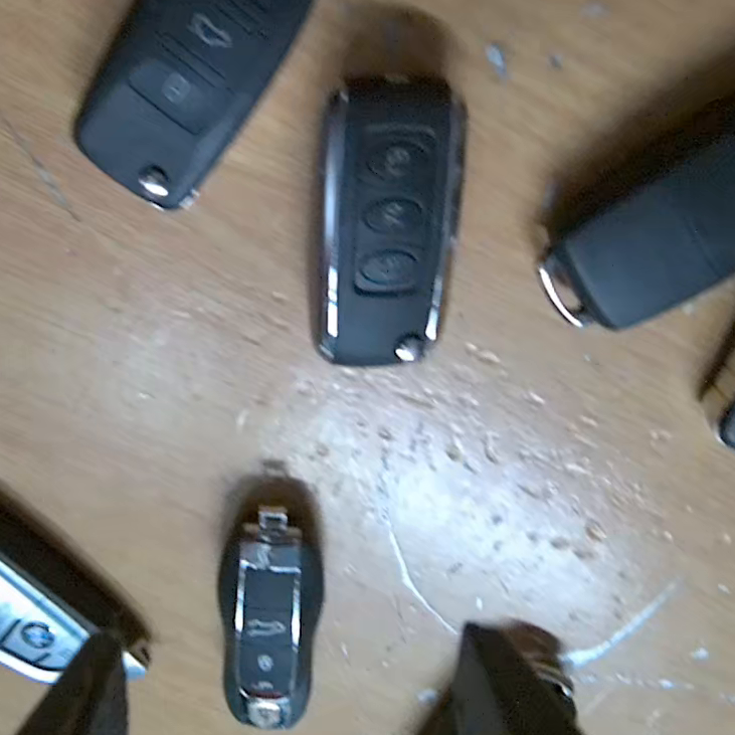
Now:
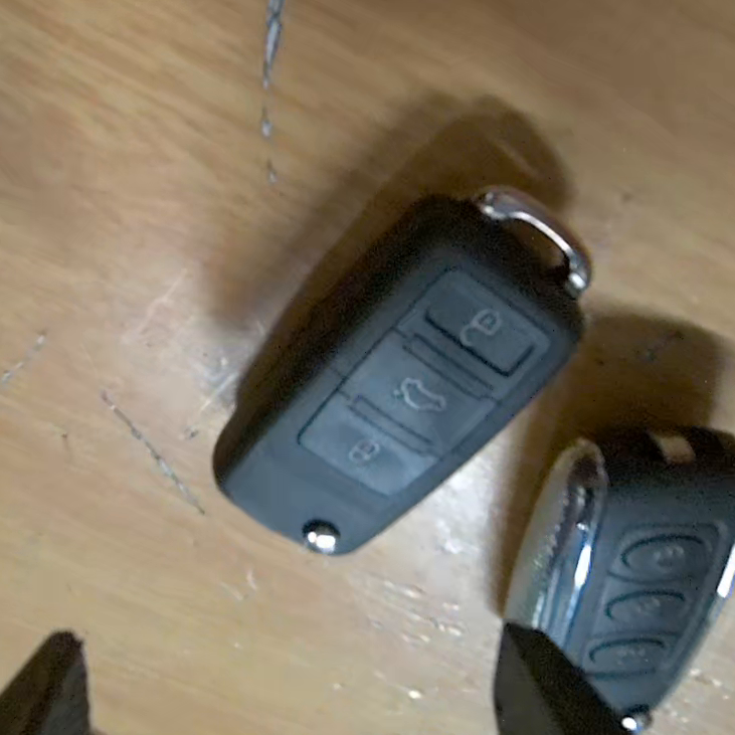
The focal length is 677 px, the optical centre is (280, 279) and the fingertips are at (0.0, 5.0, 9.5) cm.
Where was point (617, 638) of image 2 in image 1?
[377, 249]
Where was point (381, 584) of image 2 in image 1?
[221, 278]
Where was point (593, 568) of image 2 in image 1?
[347, 171]
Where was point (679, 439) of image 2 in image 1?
[402, 77]
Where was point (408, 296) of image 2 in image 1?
out of view
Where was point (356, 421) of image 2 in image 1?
[169, 59]
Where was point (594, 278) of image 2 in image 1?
out of view
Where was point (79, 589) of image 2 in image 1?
out of view
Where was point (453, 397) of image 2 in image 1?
[235, 34]
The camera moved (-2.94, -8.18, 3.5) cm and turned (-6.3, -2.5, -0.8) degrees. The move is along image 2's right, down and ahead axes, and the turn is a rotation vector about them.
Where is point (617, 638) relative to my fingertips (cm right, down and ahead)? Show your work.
In image 1: (377, 249)
Lens distortion: small
Corrected for the turn = (377, 249) rotated by (6.3, 2.5, 0.8) degrees = (410, 175)
Parallax in y = 175 − 638 = -463 px
Pixels from centre = 175 − 279 = -104 px
Depth = (focal length × move down − pixels from centre × move ahead) ÷ parallax = (677 × (-8.18) − (-104) × 3.5) ÷ (-463) = (-5537.86 − (-364)) ÷ (-463) = -5173.86 ÷ (-463) = 11.2 cm
Right of the camera ≈ 5.6 cm
Down from the camera ≈ 5.6 cm
Offset = (right, down, depth) − fingertips = (5.6, 5.6, 11.2) − (0.0, 5.0, 9.5) = (5.6, 0.6, 1.7) cm
Would closing now pinch that exact spot? no
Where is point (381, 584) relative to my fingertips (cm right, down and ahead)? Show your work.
In image 1: (221, 278)
Lens distortion: small
Corrected for the turn = (221, 278) rotated by (6.3, 2.5, 0.8) degrees = (251, 203)
Parallax in y = 203 − 584 = -381 px
Pixels from centre = 203 − 279 = -76 px
Depth = (focal length × move down − pixels from centre × move ahead) ÷ parallax = (677 × (-8.18) − (-76) × 3.5) ÷ (-381) = (-5537.86 − (-266)) ÷ (-381) = -5271.86 ÷ (-381) = 13.8 cm
Right of the camera ≈ 2.0 cm
Down from the camera ≈ 5.8 cm
Offset = (right, down, depth) − fingertips = (2.0, 5.8, 13.8) − (0.0, 5.0, 9.5) = (2.0, 0.8, 4.3) cm
Would closing now pinch that exact spot? no
